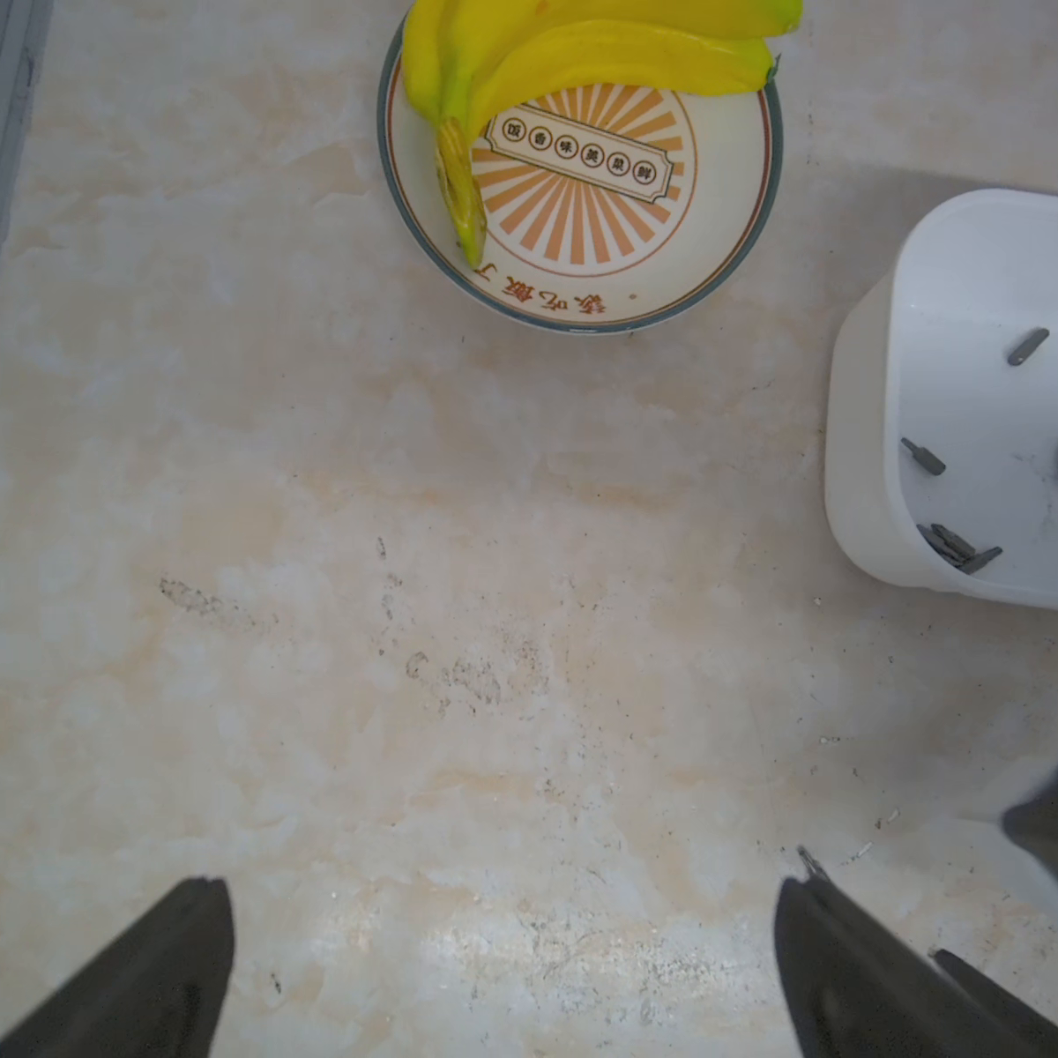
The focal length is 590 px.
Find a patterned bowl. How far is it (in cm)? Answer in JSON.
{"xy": [626, 182], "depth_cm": 30.4}
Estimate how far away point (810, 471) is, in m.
0.297
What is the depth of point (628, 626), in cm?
28.8
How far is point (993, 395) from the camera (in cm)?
30.3
